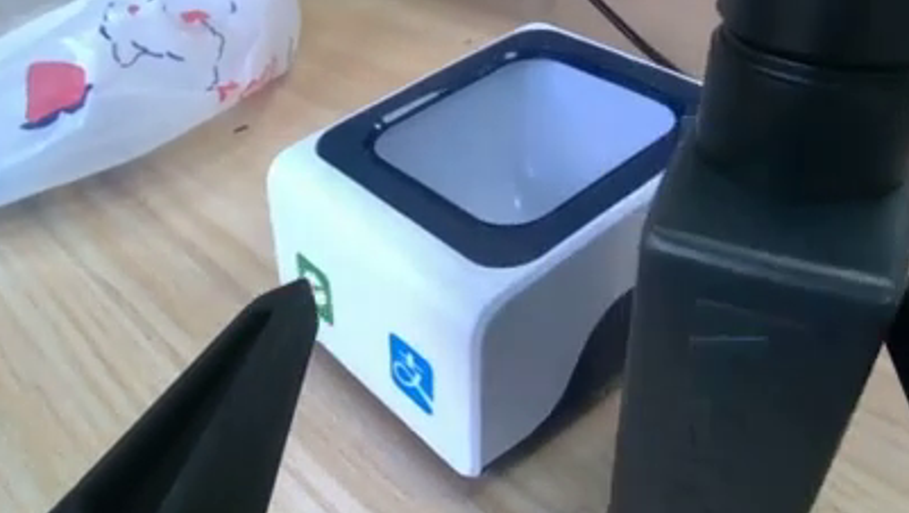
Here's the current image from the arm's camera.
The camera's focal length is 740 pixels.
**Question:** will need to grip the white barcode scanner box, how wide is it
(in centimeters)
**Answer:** 11.6

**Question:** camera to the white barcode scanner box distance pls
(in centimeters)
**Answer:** 17.1

